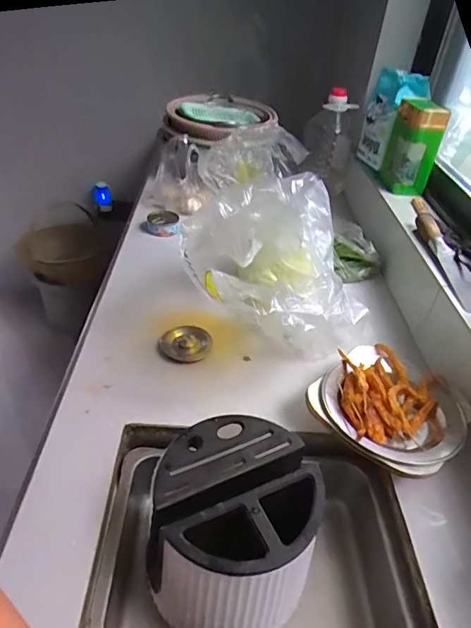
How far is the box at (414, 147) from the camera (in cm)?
101.8
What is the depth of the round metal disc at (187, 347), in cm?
73.3
